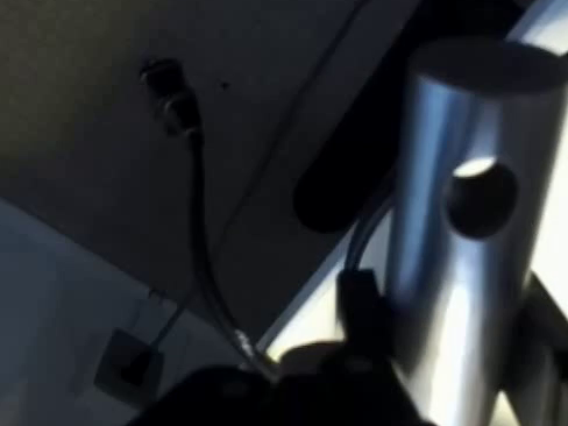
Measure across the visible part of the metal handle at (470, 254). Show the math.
Real size ≈ 2.4 cm
Endpoints: (389, 235), (529, 268)
Size in the image = sqrt((529 - 389)^2 + (268 - 235)^2) = 144 px
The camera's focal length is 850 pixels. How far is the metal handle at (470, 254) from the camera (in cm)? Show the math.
Distance from the camera = focal length * real size / size in the image = 850 * 2.4 / 144 = 14.2 cm
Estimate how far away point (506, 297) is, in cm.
14.5
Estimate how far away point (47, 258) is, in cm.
106.9
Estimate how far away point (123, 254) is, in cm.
111.6
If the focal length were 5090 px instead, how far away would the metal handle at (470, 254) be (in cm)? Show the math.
Distance from the camera = focal length * real size / size in the image = 5090 * 2.4 / 144 = 84.8 cm
